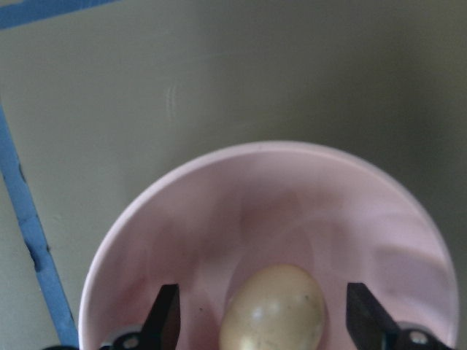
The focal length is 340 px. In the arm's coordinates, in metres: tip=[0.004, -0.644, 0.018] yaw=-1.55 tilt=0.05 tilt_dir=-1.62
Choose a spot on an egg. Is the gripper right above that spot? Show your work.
Egg: pixel (274, 313)
Going straight down, the gripper lands at: (261, 297)
Offset right in the picture ≈ 0.003 m
Offset up in the picture ≈ 0.001 m
Picture right, in the arm's axes = (cos(yaw), sin(yaw)) = (cos(-1.55), sin(-1.55)) = (0.021, -1.000)
Picture up, in the arm's axes = (-sin(yaw), cos(yaw)) = (1.000, 0.021)
Move = offset right · picture right + offset up · picture up = 0.003 · (0.021, -1.000) + 0.001 · (1.000, 0.021) = (0.001, -0.003) m
New position = tip + move = (0.004, -0.644) + (0.001, -0.003) = (0.005, -0.647) m
Length of the move = √(0.001² + (-0.003)²) = 0.003 m
Lined up (within 0.02 m)? 0.003 < 0.02, so yes
